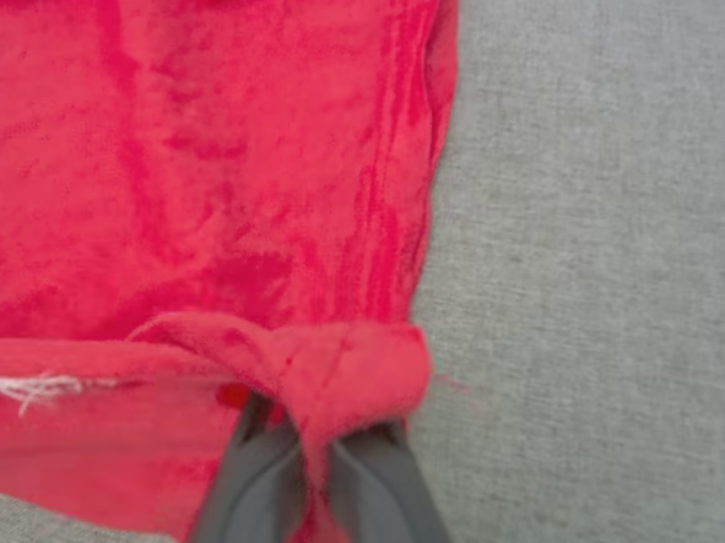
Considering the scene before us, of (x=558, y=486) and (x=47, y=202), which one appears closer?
(x=558, y=486)

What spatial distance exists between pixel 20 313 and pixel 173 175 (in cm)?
6.0

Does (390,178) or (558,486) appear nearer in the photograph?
(558,486)

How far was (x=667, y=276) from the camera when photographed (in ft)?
0.59

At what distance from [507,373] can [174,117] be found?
12.3 centimetres

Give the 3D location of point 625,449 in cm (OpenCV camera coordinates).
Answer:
(6.8, 4.6, 15.8)

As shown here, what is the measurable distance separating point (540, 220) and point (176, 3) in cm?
13.9

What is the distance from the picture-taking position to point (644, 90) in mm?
208

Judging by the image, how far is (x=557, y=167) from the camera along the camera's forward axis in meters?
0.19

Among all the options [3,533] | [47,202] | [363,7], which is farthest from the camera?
[363,7]

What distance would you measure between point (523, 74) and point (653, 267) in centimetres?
7.7

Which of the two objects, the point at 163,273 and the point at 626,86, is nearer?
the point at 163,273

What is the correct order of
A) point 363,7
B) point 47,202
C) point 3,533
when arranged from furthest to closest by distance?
1. point 363,7
2. point 47,202
3. point 3,533

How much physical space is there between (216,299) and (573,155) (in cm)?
11.8

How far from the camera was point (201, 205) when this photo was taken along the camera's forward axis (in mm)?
173

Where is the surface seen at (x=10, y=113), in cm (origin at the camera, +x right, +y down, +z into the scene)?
(-11.9, -5.4, 19.7)

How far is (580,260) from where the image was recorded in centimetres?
18.0

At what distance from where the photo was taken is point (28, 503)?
15.0cm

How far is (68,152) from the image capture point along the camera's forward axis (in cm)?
19.0

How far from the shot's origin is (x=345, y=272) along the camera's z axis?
17.2 centimetres

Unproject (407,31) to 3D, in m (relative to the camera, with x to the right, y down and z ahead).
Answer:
(0.014, -0.078, 0.205)

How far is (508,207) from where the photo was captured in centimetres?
18.6

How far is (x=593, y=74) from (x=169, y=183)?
14.2 centimetres
